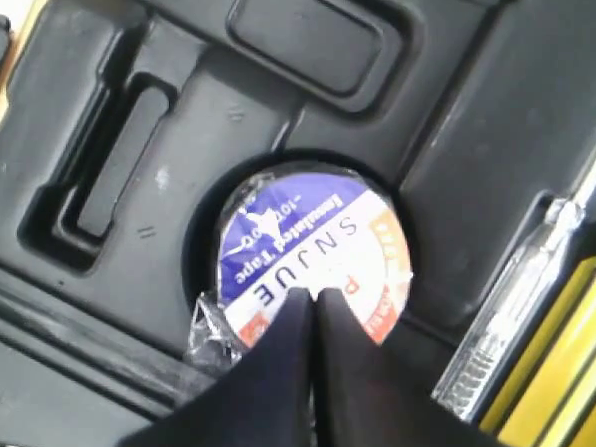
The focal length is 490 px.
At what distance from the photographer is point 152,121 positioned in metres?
0.136

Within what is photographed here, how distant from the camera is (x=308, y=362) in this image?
86 mm

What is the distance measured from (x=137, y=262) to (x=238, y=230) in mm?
30

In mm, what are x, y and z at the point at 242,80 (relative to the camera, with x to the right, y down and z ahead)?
(-15, -38, 129)

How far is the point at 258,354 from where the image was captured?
8.5 centimetres

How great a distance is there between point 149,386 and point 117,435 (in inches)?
0.57

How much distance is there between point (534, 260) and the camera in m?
0.131

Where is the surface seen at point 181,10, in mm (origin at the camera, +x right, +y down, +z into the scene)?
(-32, -58, 132)

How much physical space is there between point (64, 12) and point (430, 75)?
9.5 centimetres

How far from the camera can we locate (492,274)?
0.132 meters

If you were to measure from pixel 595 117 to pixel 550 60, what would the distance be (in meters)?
0.019

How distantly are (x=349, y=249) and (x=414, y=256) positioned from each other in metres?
0.020

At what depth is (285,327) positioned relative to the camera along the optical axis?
95 millimetres

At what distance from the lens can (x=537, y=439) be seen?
0.139 metres

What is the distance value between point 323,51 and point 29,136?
8.0 centimetres

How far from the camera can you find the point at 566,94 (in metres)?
0.126

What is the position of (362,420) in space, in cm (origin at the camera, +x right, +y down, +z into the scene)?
(0.8, 2.5, 6.5)

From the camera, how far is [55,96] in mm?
124
